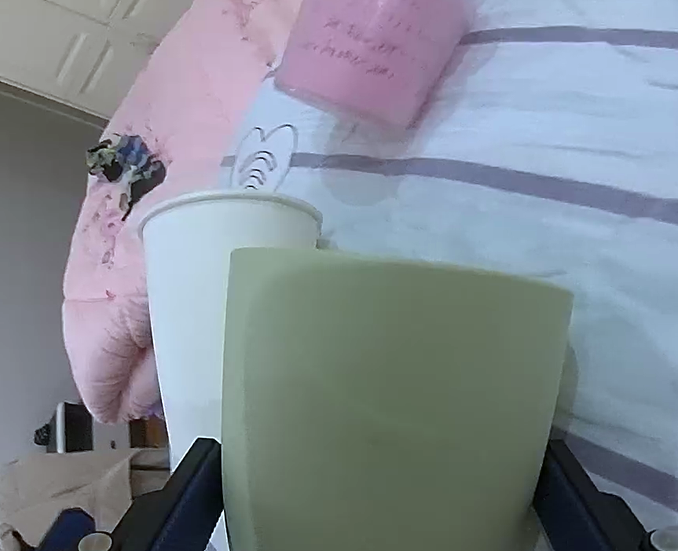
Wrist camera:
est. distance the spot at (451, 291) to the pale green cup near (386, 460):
3.1 centimeters.
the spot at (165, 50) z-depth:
116.7 centimeters.
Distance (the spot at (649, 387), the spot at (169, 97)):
109.7 centimeters.
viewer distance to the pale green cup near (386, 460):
7.8 centimeters.
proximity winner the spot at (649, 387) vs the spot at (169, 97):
The spot at (649, 387).
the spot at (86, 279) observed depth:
93.7 centimeters.
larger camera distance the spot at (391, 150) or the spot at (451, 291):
The spot at (391, 150).
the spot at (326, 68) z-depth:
15.5 centimeters.
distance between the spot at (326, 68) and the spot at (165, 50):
124.5 centimeters.
